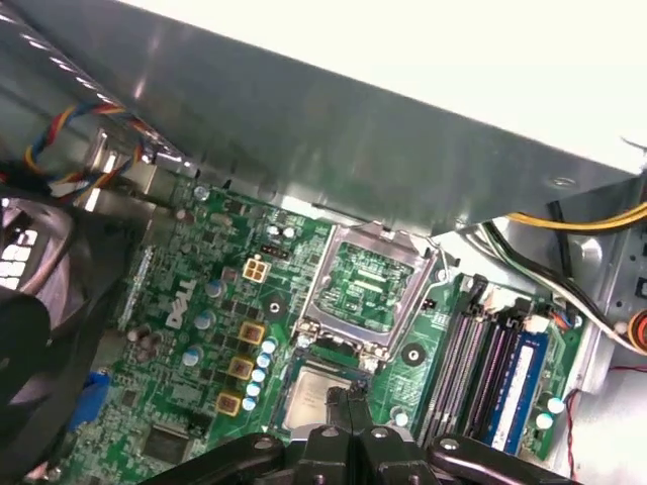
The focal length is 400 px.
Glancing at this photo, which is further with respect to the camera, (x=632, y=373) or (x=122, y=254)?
(x=632, y=373)

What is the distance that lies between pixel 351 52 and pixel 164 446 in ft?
0.672

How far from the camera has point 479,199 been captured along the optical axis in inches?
4.40

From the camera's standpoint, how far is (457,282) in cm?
20.8

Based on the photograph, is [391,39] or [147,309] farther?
[147,309]

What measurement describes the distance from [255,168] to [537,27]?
0.127 meters

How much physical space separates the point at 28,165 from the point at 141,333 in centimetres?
9.7

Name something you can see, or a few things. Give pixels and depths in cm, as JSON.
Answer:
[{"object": "black fan", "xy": [30, 333], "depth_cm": 11.5}, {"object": "case wall", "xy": [354, 130], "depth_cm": 9.3}]

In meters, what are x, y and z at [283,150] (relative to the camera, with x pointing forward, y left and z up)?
(0.131, 0.013, 0.032)

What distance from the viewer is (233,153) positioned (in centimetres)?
16.1

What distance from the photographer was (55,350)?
14.7 centimetres

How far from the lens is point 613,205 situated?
221 mm

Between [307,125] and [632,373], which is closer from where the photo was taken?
[307,125]

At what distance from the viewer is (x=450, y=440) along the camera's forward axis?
4.17 inches

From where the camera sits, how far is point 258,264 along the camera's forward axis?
0.195m

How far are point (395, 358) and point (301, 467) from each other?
0.410 feet

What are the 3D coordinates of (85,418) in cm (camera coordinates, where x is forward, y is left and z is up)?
(19.3, 11.5, -8.3)

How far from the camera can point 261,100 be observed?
0.307ft
